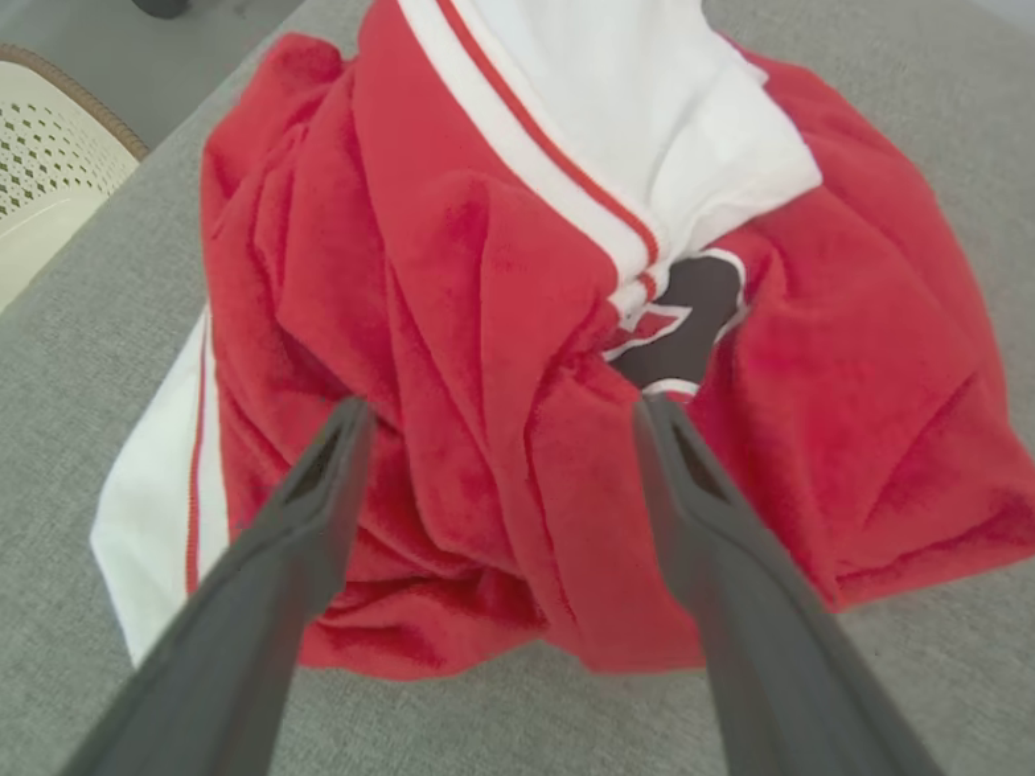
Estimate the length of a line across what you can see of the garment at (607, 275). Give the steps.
Real span ≈ 22.6 cm
Edges: (137, 428), (920, 175)
Span in pixels = √((920 − 137)² + (428 − 175)²) = 823 px
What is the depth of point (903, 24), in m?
0.25
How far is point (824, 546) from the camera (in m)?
0.13
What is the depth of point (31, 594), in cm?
16.7
